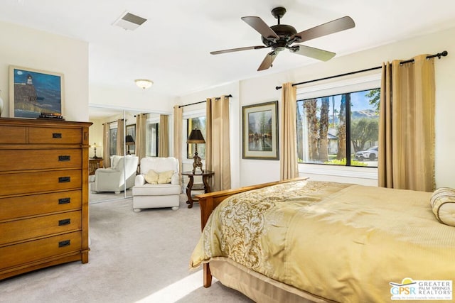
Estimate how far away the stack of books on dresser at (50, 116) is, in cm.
248.5
